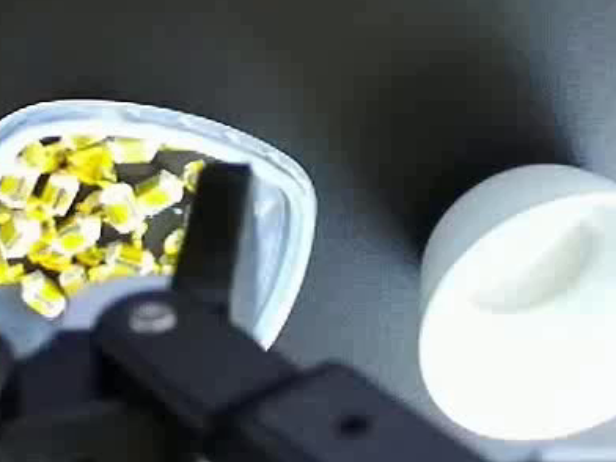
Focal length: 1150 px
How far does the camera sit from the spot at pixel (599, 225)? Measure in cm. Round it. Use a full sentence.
The distance between the lens and the spot at pixel (599, 225) is 66 cm.

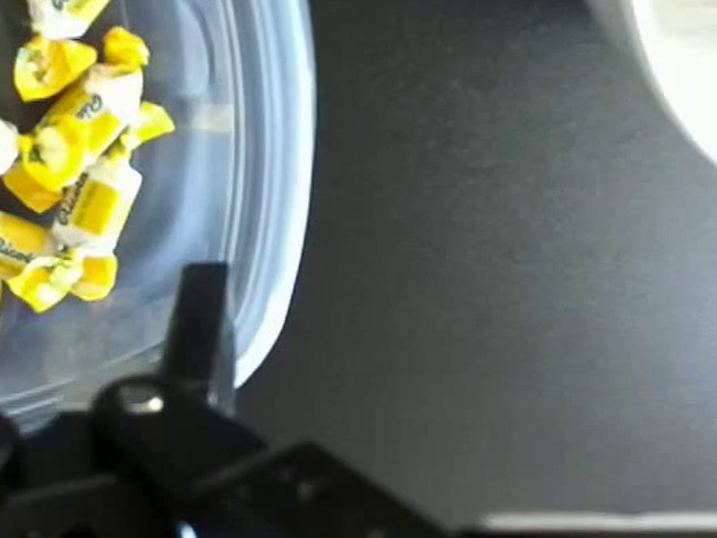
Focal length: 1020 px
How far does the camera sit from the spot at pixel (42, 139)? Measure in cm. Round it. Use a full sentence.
The distance between the lens and the spot at pixel (42, 139) is 25 cm.

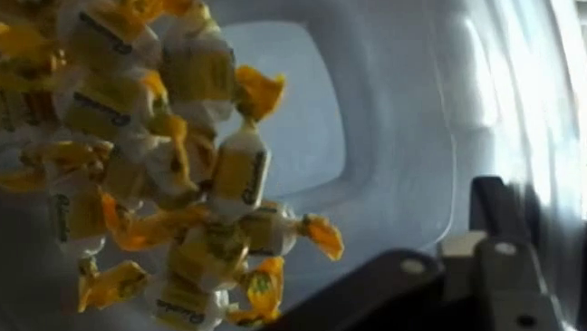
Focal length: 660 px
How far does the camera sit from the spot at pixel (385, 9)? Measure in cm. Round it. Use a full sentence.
The distance between the lens and the spot at pixel (385, 9) is 20 cm.

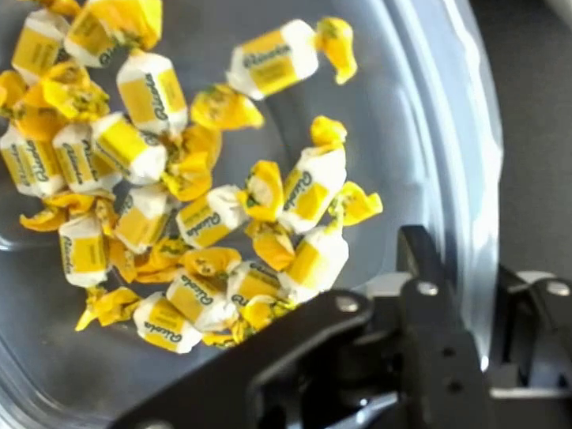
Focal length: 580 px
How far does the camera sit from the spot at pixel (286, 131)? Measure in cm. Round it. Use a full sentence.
The distance between the lens and the spot at pixel (286, 131) is 20 cm.

